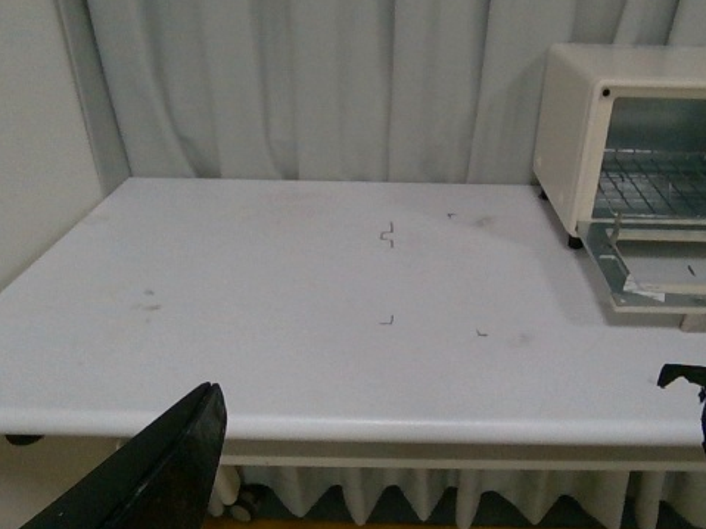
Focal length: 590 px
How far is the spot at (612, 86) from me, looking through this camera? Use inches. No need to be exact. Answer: 22 in
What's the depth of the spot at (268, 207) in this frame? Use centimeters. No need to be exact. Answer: 80 cm
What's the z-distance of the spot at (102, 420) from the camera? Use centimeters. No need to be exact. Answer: 46 cm
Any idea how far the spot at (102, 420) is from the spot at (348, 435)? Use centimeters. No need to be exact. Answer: 19 cm
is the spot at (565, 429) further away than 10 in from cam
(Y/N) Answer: Y
